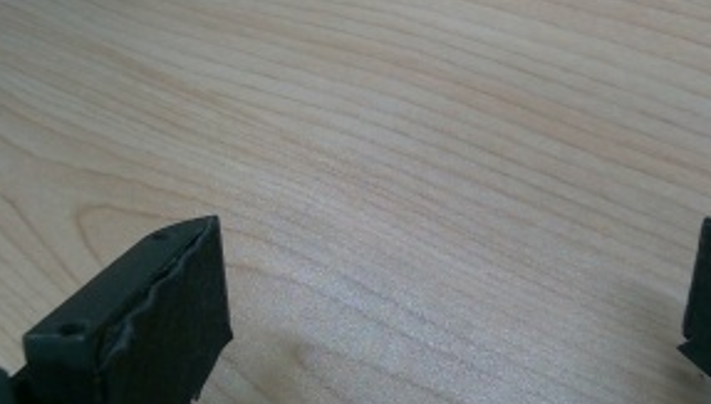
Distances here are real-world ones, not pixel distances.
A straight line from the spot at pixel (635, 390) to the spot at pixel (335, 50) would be 11 cm long.
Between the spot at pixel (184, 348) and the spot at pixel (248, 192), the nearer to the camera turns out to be the spot at pixel (184, 348).
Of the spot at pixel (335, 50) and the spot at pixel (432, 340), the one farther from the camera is the spot at pixel (335, 50).
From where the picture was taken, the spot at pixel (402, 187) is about 13 cm away.
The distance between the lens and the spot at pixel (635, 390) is 10 cm.
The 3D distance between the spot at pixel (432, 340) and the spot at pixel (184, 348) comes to 5 cm.
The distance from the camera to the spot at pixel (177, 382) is 8 cm.
